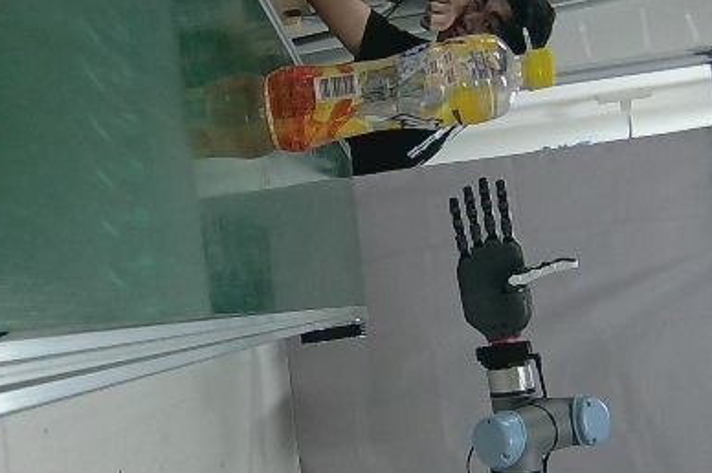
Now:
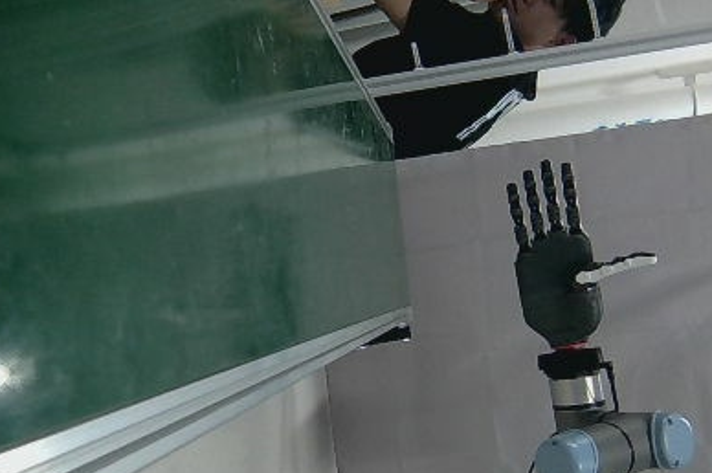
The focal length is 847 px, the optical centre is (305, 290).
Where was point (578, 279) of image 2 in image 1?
[511, 281]
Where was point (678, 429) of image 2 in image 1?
[595, 411]
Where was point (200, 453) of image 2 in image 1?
[185, 425]
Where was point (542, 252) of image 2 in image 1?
[479, 257]
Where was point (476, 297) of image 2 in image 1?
[424, 301]
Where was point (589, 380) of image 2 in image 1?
[521, 370]
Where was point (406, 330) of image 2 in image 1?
[362, 327]
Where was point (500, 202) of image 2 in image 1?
[445, 215]
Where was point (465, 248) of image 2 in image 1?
[415, 256]
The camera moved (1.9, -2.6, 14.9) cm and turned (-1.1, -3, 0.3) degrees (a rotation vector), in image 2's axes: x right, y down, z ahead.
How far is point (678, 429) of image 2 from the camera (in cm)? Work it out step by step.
Same point in image 1: (595, 411)
Lens distortion: small
Without the rotation = (595, 411) rotated by (1.1, 3, -0.3) degrees = (645, 395)
Shift in y = 395 − 429 = -34 px
Pixels from centre = 395 − 290 = 105 px
Depth = (focal length × move down − pixels from centre × move ahead) ÷ shift = (847 × (-2.6) − 105 × 14.9) ÷ (-34) = (-2202.2 − 1564.5) ÷ (-34) = -3766.7 ÷ (-34) = 110.8 cm
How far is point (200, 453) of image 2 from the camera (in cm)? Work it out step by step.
Same point in image 1: (185, 425)
Lens distortion: small
Without the rotation = (185, 425) rotated by (1.1, 3, -0.3) degrees = (231, 408)
Shift in y = 408 − 453 = -45 px
Pixels from centre = 408 − 290 = 118 px
Depth = (focal length × move down − pixels from centre × move ahead) ÷ shift = (847 × (-2.6) − 118 × 14.9) ÷ (-45) = (-2202.2 − 1758.2) ÷ (-45) = -3960.4 ÷ (-45) = 88.0 cm
